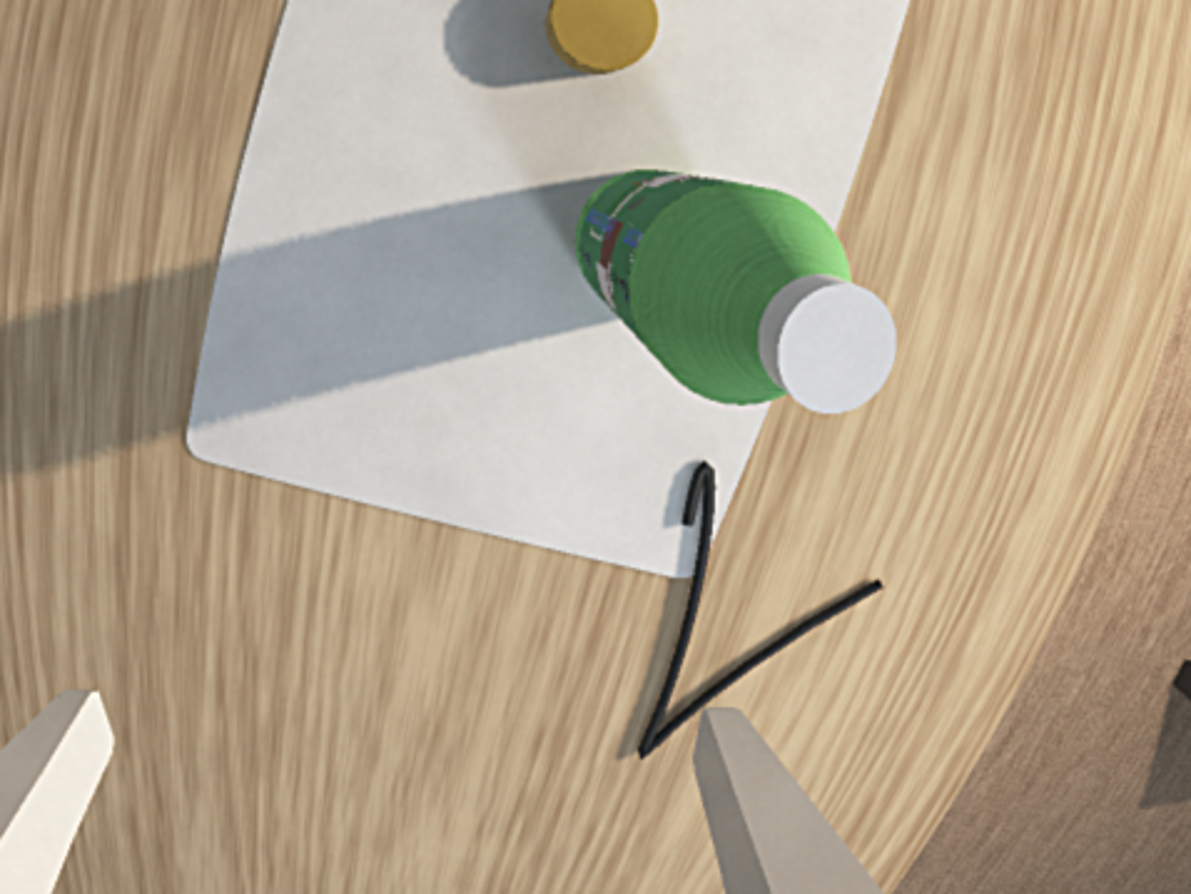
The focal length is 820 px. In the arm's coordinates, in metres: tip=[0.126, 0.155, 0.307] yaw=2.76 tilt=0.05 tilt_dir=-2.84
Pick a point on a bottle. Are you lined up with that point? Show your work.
Bottle: pixel (733, 292)
Spot straight below the gripper: (436, 288)
Offset right in the picture ≈ 0.076 m
Offset up in the picture ≈ 0.030 m
Picture right, in the arm's axes = (cos(yaw), sin(yaw)) = (cos(2.76), sin(2.76)) = (-0.928, 0.372)
Picture up, in the arm's axes = (-sin(yaw), cos(yaw)) = (-0.372, -0.928)
Move = offset right × picture right + offset up × picture up = 0.076 × (-0.928, 0.372) + 0.030 × (-0.372, -0.928) = (-0.082, 0.000) m
Target = tip + move = (0.126, 0.155) + (-0.082, 0.000) = (0.044, 0.155) m
Length of the move = √((-0.082)² + 0.000²) = 0.082 m
Lined up (within 0.02 m)? 0.082 ≥ 0.02, so no
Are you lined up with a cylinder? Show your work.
Cylinder: pixel (601, 21)
Spot straight below the gripper: (436, 288)
Offset right in the picture ≈ 0.065 m
Offset up in the picture ≈ 0.117 m
Picture right, in the arm's axes = (cos(yaw), sin(yaw)) = (cos(2.76), sin(2.76)) = (-0.928, 0.372)
Picture up, in the arm's axes = (-sin(yaw), cos(yaw)) = (-0.372, -0.928)
Move = offset right × picture right + offset up × picture up = 0.065 × (-0.928, 0.372) + 0.117 × (-0.372, -0.928) = (-0.104, -0.084) m
Target = tip + move = (0.126, 0.155) + (-0.104, -0.084) = (0.022, 0.071) m
Length of the move = √((-0.104)² + (-0.084)²) = 0.134 m
Lined up (within 0.02 m)? 0.134 ≥ 0.02, so no
